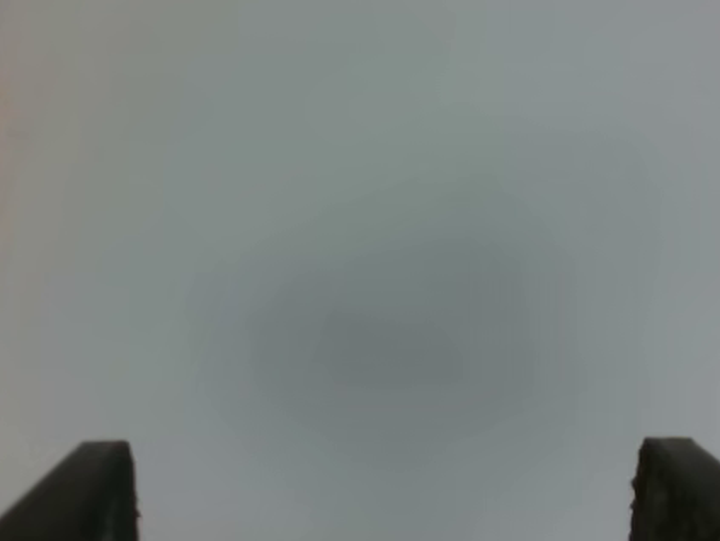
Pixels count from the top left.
How far back from the lens is the point at (571,108) in centimetres?
Maybe 53.5 cm.
How far back from the lens is the point at (334,68) in centimetres?
Maybe 56.5 cm.
How far back from the lens is the point at (50,16) in centimetres?
Maybe 60.6 cm.
